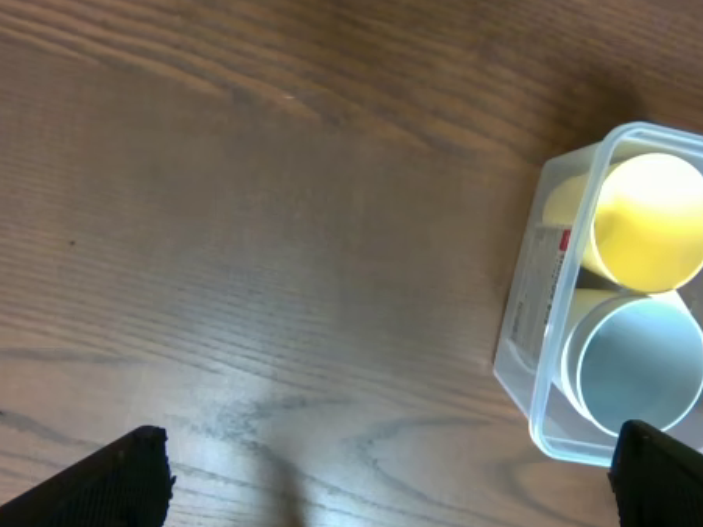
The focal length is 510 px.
Tell me the distance from the viewpoint to the spot at [236, 293]. No need to be exact.
Looks like 346 millimetres.
How far is it from the spot at [183, 109] over to the spot at [480, 190]? No need to be exact.
About 204 millimetres, straight-line.
What's the 3D distance the spot at [265, 50] to the spot at [353, 321]? No need to be exact.
roughly 187 millimetres
please estimate depth for the spot at [599, 222]
No need to be exact.
It's roughly 342 millimetres from the lens.
How far does the spot at [480, 190] lie from the point of view of this shot? No need to be exact.
That's 349 millimetres.
how far is the spot at [200, 22] from the spot at [236, 293] in real life
No need to be exact.
About 174 millimetres apart.
